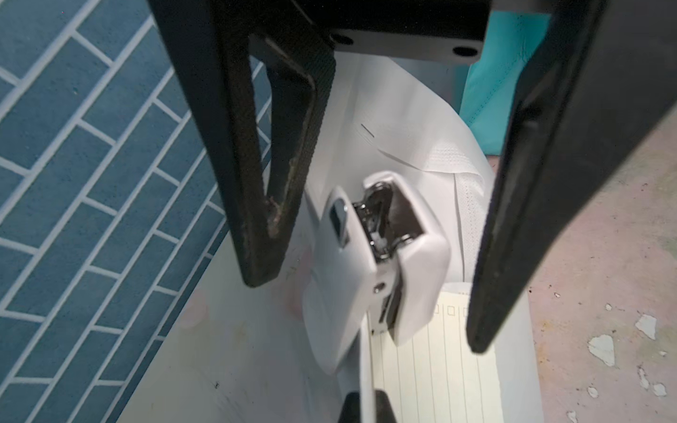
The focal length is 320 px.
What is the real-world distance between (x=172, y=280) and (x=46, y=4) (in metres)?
0.309

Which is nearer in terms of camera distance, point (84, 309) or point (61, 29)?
point (61, 29)

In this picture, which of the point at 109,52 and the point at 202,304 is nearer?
the point at 109,52

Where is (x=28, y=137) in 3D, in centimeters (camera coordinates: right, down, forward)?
(-28.7, -6.5, 32.5)

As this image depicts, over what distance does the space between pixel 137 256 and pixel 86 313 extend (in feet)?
0.254

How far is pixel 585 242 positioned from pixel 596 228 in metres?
0.016

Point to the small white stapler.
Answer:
[379, 256]

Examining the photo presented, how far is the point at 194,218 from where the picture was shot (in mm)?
470

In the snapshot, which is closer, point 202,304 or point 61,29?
point 61,29

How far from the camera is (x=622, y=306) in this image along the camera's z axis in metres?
0.234

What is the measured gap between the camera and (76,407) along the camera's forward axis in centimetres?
41.8

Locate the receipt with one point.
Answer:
(442,393)

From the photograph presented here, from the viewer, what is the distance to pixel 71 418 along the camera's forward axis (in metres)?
0.418

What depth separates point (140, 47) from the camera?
0.370m

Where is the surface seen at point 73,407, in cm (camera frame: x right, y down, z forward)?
(-32.3, 22.5, 41.6)

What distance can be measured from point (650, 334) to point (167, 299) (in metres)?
0.540

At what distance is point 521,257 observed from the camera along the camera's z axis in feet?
0.208

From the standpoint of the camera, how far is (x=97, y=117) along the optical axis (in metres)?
0.359

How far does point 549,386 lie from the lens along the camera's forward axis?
23.6 centimetres
